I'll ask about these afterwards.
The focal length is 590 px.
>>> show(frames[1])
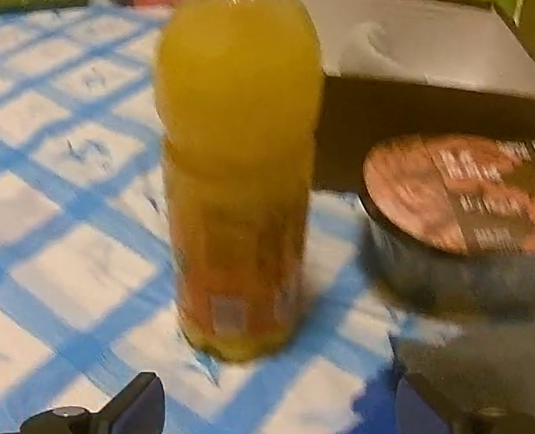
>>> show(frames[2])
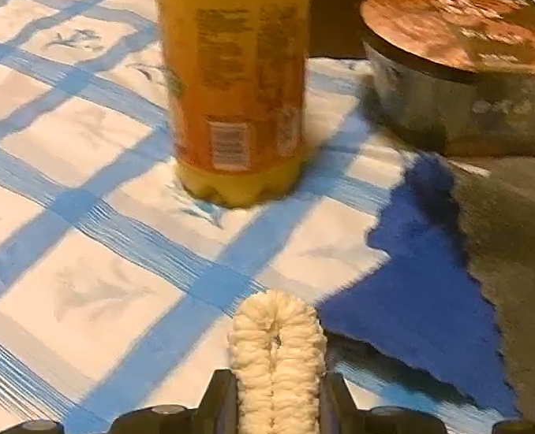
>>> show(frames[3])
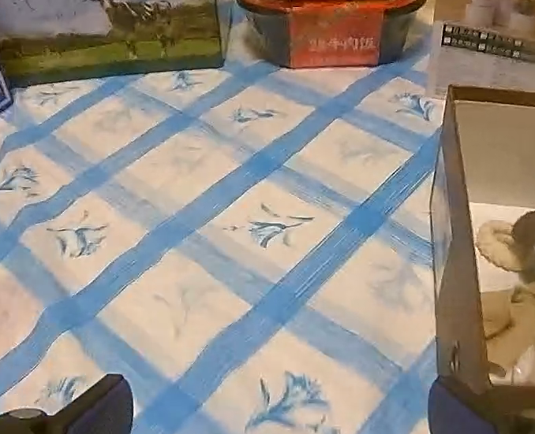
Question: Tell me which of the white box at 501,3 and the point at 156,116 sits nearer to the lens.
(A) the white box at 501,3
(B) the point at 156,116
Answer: A

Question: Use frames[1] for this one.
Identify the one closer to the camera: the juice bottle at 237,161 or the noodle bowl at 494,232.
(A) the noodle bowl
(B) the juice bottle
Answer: B

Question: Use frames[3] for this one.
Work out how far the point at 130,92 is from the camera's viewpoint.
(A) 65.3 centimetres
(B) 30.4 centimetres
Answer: A

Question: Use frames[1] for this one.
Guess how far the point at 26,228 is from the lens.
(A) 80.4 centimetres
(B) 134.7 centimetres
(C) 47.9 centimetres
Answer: C

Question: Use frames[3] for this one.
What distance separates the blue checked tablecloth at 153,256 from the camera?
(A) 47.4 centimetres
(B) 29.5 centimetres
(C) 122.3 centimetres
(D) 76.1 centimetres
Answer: A

